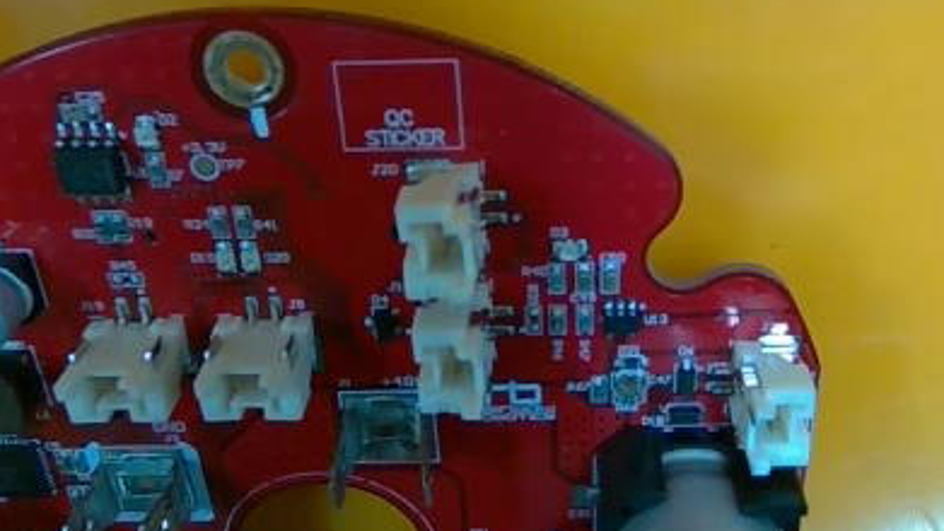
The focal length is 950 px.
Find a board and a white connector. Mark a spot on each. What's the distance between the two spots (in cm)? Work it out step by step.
Board: pixel (201, 172), depth ≈ 8.1 cm
White connector: pixel (771, 413), depth ≈ 8.2 cm
Difference in the image plane ≈ 5.3 cm
Depth difference = 8.2 − 8.1 = 0.1 cm
Total distance = √(difference in the image plane² + depth difference²) = √(5.3² + 0.1²) = 5.3 cm
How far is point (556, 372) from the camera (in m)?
0.09
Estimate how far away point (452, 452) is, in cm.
9.1
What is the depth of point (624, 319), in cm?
8.6
